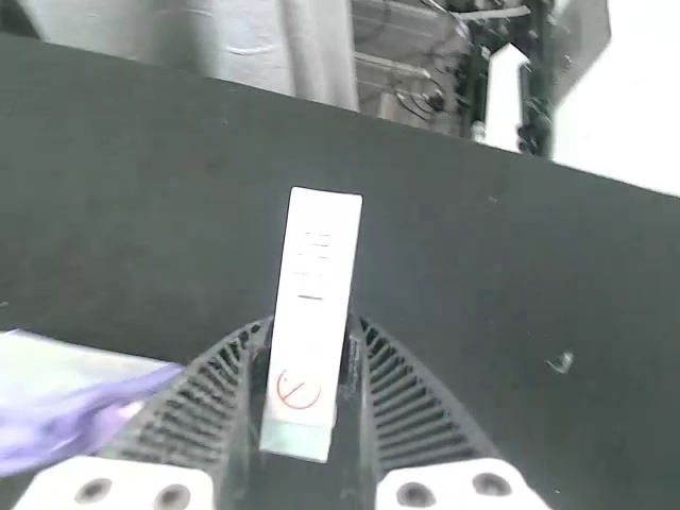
Distance from camera: which is greater, the white rectangular eraser-like block at (320, 256) or the surface at (174, 260)? Use a full sentence.
Comparing the surface at (174, 260) and the white rectangular eraser-like block at (320, 256), the more distant object is the surface at (174, 260).
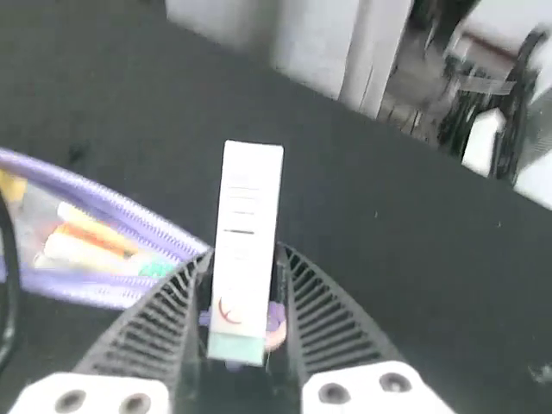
Distance from camera: which is greater, the white block at (248, 208) or the surface at (360, 398)? Use a full sentence.
Comparing the surface at (360, 398) and the white block at (248, 208), the more distant object is the white block at (248, 208).
